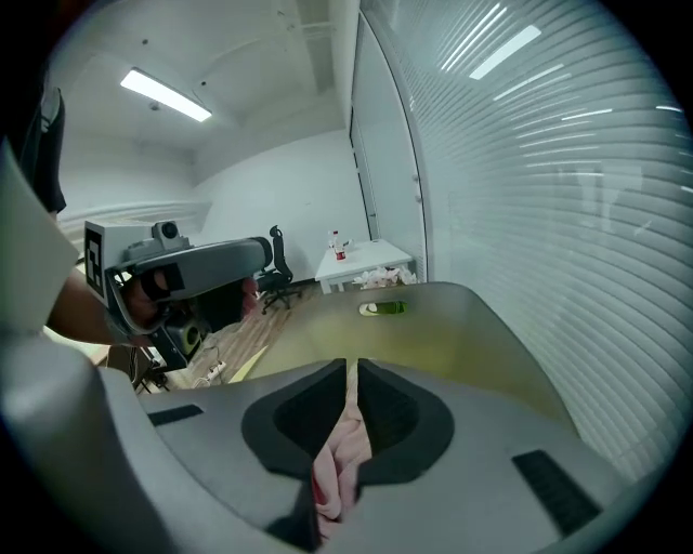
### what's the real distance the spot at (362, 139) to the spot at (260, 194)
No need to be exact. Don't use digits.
One hundred ninety centimetres

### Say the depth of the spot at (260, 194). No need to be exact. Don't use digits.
Two hundred thirty-nine centimetres

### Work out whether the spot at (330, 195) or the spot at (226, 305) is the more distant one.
The spot at (330, 195)

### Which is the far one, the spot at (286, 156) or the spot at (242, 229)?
The spot at (242, 229)

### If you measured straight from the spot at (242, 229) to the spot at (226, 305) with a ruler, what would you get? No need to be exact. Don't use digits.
Three hundred nineteen centimetres

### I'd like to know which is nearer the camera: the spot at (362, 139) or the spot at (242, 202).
The spot at (362, 139)

